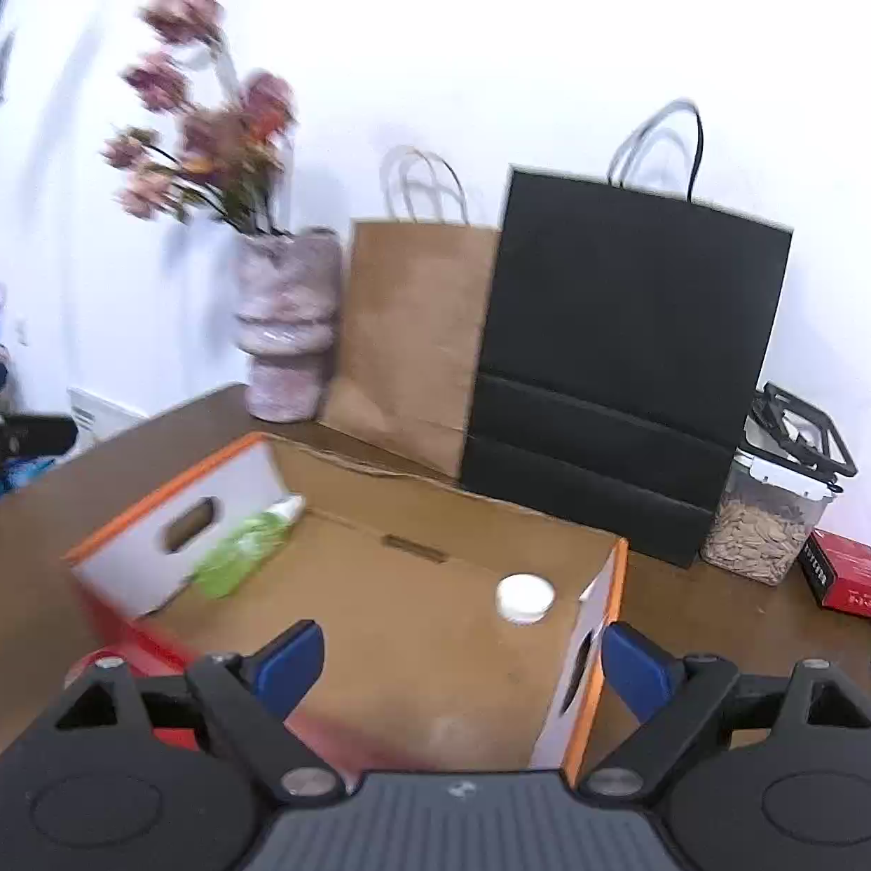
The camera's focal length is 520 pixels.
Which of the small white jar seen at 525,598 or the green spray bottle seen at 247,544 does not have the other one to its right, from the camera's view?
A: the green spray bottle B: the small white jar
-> B
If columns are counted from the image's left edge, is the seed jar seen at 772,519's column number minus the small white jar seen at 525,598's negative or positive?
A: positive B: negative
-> A
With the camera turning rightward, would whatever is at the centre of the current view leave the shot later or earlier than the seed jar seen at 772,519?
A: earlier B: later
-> A
